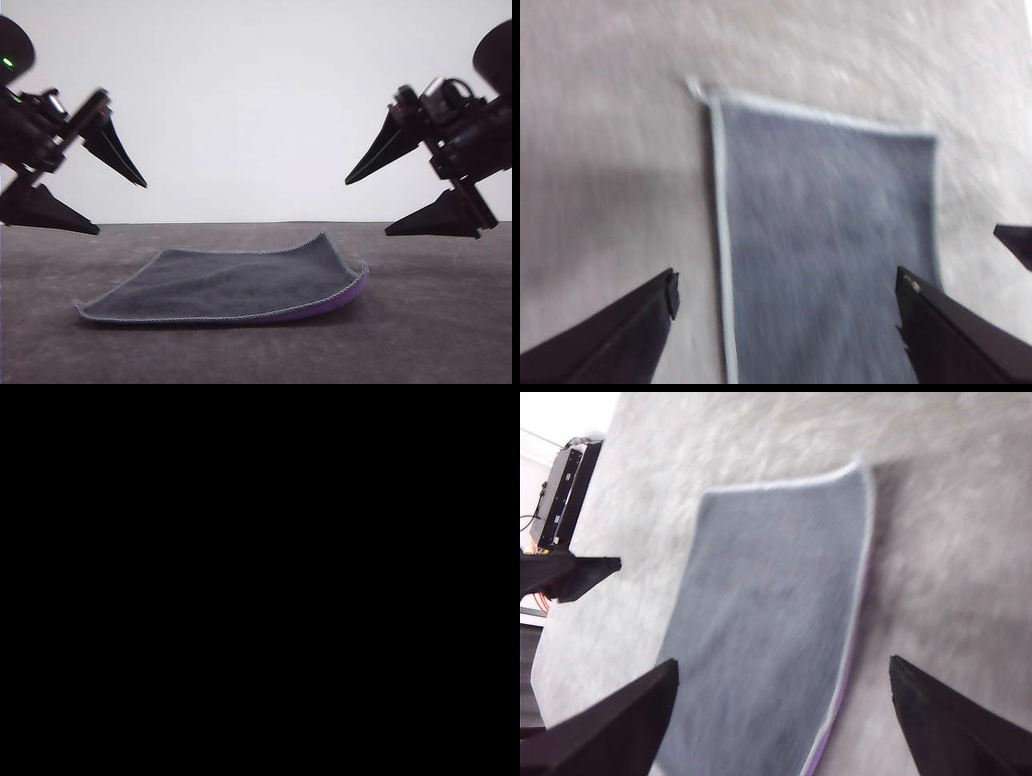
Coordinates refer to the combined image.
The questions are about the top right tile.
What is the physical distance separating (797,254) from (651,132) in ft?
0.367

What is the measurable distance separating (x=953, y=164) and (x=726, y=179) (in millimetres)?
309

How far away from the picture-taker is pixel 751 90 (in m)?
0.230

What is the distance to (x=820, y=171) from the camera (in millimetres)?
259

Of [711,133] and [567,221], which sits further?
[711,133]

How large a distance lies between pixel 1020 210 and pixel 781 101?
485 mm

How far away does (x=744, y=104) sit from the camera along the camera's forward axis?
0.224 metres

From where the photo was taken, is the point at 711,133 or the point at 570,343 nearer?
the point at 570,343

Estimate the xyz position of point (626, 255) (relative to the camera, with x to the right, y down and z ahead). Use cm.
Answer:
(-6.5, 2.8, 16.5)

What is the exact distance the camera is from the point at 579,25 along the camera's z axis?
168 mm

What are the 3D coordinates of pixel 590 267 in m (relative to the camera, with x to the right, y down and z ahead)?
(-0.076, 0.031, 0.155)

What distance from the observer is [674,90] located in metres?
0.195

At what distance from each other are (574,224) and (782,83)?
15.5cm

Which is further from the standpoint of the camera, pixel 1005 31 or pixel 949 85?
pixel 1005 31

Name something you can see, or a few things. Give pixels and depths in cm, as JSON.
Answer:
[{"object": "cloth", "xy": [827, 249], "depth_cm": 25.1}]

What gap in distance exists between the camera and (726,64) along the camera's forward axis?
0.220 m

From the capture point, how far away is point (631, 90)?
0.589ft

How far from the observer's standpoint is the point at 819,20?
0.289m
